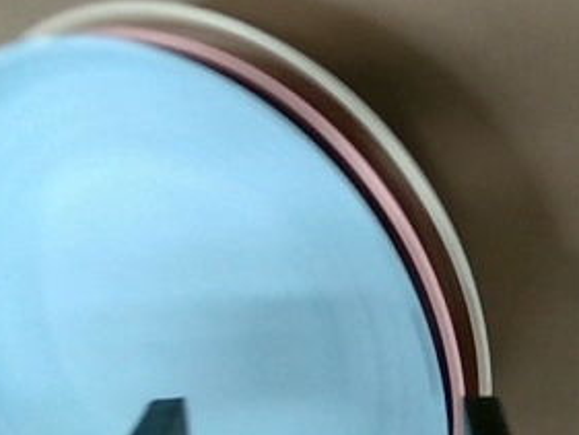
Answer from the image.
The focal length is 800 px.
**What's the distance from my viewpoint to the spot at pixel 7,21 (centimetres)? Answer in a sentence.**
The spot at pixel 7,21 appears at a camera distance of 27.1 centimetres.

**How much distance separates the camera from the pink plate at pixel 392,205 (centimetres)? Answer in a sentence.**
The depth of the pink plate at pixel 392,205 is 17.9 centimetres.

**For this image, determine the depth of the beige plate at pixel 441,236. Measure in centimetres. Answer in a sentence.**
The z-distance from the camera to the beige plate at pixel 441,236 is 19.0 centimetres.

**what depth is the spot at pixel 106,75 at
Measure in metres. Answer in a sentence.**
The estimated depth of the spot at pixel 106,75 from the camera is 0.203 metres.

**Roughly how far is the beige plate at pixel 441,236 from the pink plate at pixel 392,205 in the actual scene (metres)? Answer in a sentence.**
The estimated distance from the pink plate at pixel 392,205 to the beige plate at pixel 441,236 is 0.019 metres.

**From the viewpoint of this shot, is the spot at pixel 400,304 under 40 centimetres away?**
Yes.

